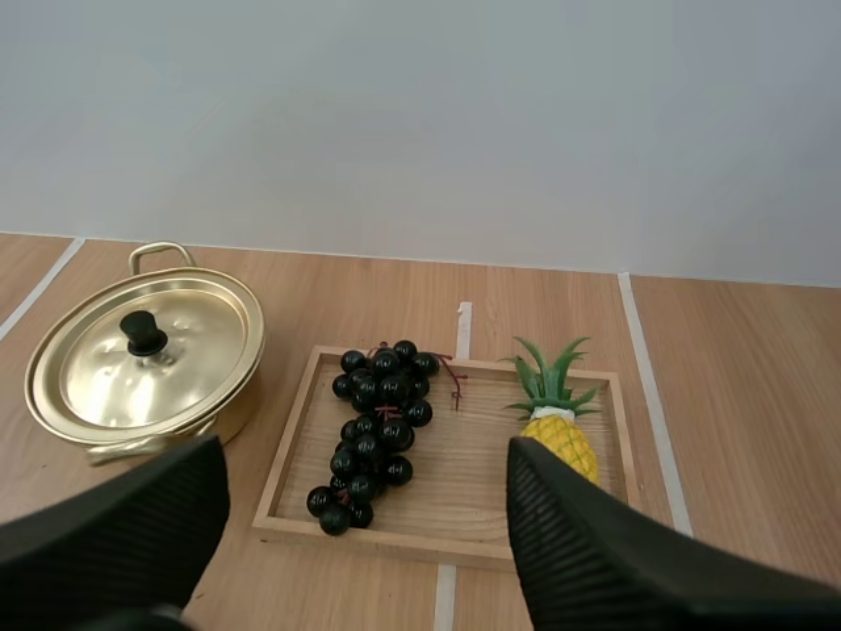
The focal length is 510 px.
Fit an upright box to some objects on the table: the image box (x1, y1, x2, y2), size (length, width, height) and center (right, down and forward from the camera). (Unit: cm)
- gold metal pot: [25, 242, 264, 464]; [16.4, 16.3, 10.0]; [-20.1, 4.0, 40.2] cm

